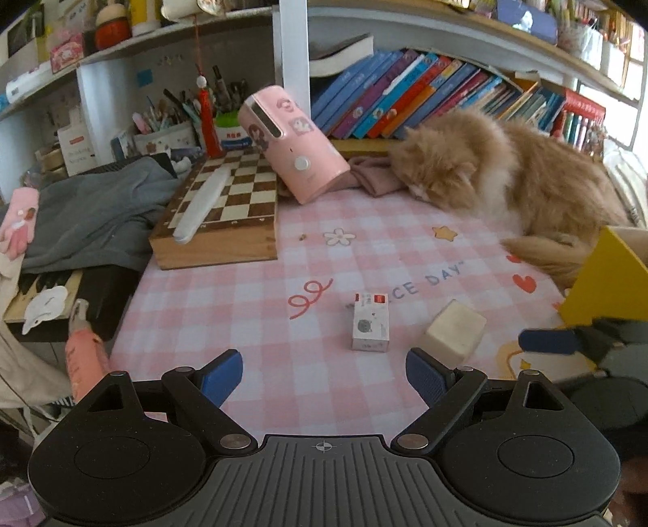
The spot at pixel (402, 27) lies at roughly 19.6 in from the camera.
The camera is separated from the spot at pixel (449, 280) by 12.1 in.
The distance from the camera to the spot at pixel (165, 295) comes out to 11.5 in.
